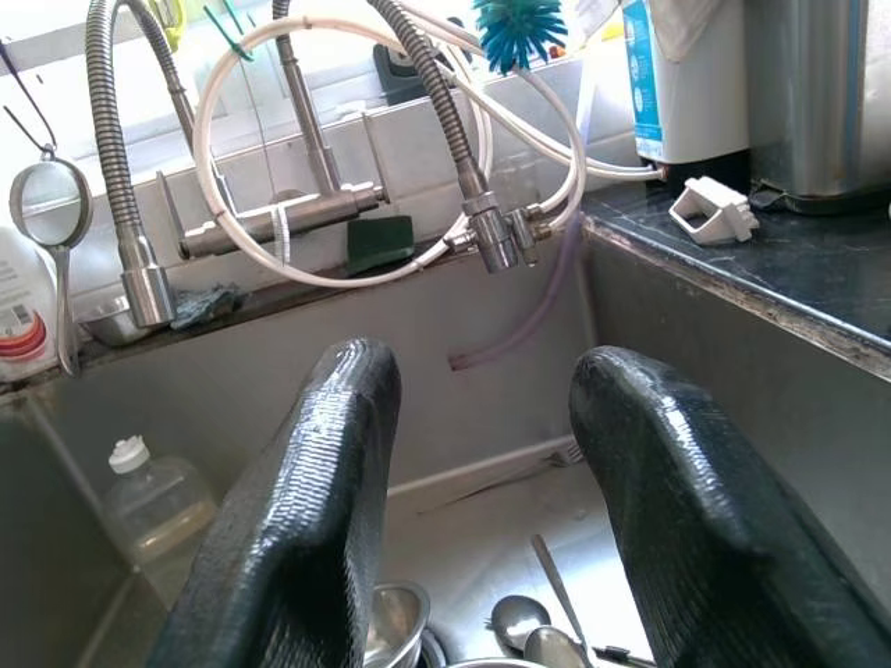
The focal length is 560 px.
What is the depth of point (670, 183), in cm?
43.2
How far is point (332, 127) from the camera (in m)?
0.470
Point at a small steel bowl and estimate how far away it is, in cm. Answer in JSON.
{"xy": [400, 604], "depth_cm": 39.1}
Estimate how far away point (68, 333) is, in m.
0.477
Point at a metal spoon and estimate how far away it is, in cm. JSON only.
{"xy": [518, 615], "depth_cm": 39.4}
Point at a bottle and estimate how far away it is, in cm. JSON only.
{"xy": [25, 277], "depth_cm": 46.1}
